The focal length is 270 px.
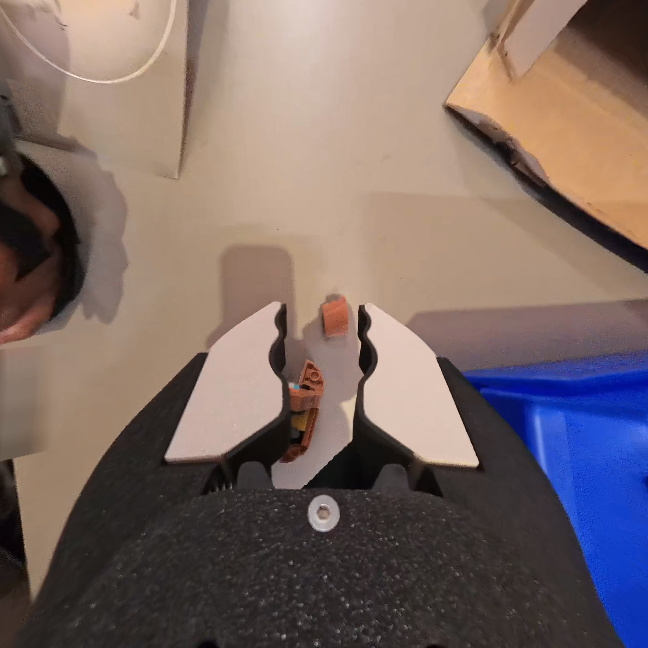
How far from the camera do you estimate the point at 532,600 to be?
0.135 ft

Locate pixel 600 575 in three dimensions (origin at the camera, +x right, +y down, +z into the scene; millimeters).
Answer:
(162, 147, 159)

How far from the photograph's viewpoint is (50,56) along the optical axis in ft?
0.547

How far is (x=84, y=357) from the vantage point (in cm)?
18.0

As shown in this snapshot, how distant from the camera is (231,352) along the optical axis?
9.4 cm

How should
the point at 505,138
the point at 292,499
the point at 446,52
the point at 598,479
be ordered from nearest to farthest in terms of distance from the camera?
1. the point at 292,499
2. the point at 598,479
3. the point at 505,138
4. the point at 446,52

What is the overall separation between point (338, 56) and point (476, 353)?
246mm

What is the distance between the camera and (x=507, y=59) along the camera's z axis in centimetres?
21.0

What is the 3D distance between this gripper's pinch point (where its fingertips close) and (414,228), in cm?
11.0

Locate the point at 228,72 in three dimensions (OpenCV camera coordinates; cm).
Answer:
(-6.9, -18.2, 19.7)

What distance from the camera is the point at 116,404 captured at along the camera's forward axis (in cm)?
18.1

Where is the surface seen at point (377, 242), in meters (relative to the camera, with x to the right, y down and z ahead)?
(0.040, -0.060, 0.201)

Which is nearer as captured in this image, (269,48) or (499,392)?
(499,392)

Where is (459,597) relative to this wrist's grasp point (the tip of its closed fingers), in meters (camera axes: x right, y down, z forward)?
(0.021, 0.050, -0.103)

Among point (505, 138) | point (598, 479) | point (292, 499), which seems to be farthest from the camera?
point (505, 138)

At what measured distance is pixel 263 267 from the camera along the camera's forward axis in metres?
0.193

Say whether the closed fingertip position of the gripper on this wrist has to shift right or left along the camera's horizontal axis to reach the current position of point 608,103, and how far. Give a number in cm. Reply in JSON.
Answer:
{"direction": "right", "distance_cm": 22.7}

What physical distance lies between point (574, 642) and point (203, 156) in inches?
10.03

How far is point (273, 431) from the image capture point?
7.0 centimetres

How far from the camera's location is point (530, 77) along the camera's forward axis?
0.702 ft

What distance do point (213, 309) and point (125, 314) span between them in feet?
0.190

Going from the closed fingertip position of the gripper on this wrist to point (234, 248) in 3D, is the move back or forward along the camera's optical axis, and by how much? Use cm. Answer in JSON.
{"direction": "forward", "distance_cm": 4.7}

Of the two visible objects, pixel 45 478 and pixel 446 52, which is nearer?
pixel 45 478

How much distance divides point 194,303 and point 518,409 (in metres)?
0.189

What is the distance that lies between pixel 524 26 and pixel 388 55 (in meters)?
0.093

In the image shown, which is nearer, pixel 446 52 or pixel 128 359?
pixel 128 359

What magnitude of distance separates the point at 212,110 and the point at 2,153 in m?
0.141
